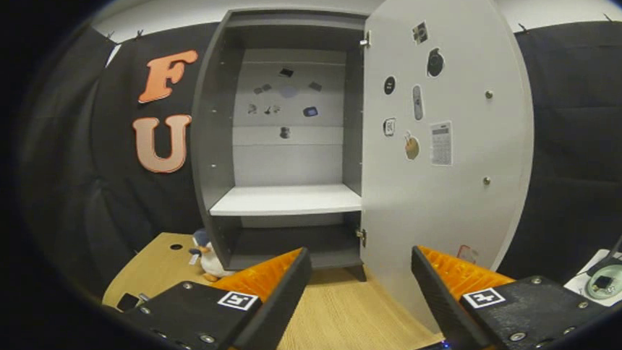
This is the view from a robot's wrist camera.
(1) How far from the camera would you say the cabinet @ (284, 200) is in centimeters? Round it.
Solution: 61
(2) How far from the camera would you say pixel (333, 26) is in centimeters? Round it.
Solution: 49
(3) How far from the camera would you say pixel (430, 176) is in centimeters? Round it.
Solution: 26
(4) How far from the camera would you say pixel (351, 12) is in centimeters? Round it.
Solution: 47
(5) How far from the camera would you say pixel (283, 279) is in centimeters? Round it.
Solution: 11
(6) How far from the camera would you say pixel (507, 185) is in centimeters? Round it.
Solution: 14
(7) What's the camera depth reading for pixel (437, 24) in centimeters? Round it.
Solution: 20
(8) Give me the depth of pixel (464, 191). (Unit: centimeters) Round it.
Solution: 19
